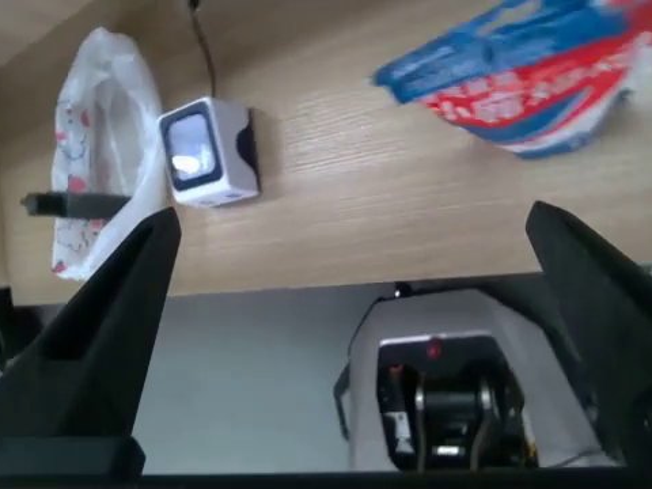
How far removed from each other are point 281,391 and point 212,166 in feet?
3.588

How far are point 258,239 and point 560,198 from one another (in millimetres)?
326

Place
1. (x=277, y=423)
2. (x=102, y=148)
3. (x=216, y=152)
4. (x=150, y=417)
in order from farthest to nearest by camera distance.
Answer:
(x=150, y=417), (x=277, y=423), (x=102, y=148), (x=216, y=152)

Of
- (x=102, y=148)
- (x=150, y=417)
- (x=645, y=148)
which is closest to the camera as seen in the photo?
(x=645, y=148)

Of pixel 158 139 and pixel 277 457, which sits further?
pixel 277 457

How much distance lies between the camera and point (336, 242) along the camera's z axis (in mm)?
487

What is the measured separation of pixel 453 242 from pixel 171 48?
469 millimetres

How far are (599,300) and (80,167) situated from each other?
732 millimetres

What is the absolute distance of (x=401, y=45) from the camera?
0.440 m

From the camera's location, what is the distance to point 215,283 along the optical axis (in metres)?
0.582

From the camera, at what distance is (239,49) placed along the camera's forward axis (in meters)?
0.546

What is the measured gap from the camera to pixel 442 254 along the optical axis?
16.92 inches

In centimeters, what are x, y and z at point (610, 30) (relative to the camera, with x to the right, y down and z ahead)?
(14.7, -11.1, 23.1)

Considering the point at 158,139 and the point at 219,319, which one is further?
the point at 219,319

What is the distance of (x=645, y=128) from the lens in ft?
1.135

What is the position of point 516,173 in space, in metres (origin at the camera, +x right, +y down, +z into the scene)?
(0.168, -0.063, 0.392)

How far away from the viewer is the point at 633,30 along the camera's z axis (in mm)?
238

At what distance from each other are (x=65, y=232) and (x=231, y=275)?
0.279m

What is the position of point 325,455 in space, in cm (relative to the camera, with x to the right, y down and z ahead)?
(-0.1, 64.9, 136.8)

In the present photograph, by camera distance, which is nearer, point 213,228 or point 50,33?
point 213,228

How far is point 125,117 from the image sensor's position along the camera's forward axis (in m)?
0.658

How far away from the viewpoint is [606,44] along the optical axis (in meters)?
0.247

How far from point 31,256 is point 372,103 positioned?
2.376 ft
